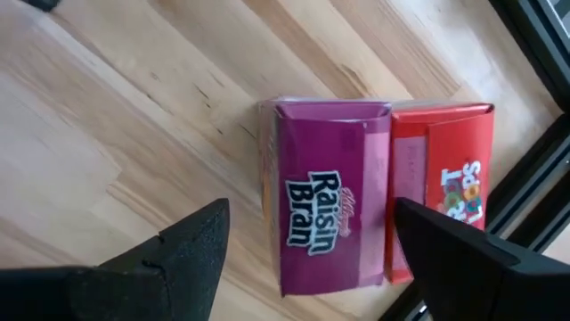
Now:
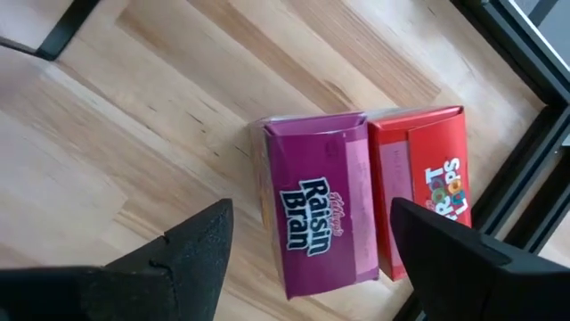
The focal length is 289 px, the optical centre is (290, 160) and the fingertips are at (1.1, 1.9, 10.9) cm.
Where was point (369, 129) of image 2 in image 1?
[391, 121]
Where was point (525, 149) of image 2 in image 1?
[535, 157]
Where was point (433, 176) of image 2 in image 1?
[449, 179]
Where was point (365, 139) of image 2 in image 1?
[387, 132]
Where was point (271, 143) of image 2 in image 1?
[281, 126]
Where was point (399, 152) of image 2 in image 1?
[415, 148]
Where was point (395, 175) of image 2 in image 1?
[408, 173]
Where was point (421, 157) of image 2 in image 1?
[440, 156]
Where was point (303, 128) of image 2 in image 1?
[317, 113]
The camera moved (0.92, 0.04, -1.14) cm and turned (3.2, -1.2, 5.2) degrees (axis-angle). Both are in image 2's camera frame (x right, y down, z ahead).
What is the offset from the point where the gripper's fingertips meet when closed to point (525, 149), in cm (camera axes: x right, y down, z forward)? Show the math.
In image 1: (535, 157)
Lens distortion: small
With the camera's turn undone = (535, 157) rotated by (-3.2, 1.2, -5.2) degrees = (545, 150)
Parallax in x = 545 - 525 = 20 px
Pixels from centre = 545 - 290 = 255 px
Depth = (focal length * move right - pixels from centre * move ahead) / parallax = (289 * 0.92 - 255 * (-1.14)) / 20 = (265.88 - (-290.7)) / 20 = 556.58 / 20 = 27.8 cm
Right of the camera ≈ 22.8 cm
Down from the camera ≈ -1.1 cm
Offset = (right, down, depth) - fingertips = (22.8, -1.1, 27.8) - (1.1, 1.9, 10.9) = (21.7, -3.0, 16.9) cm
Between the fingers? no
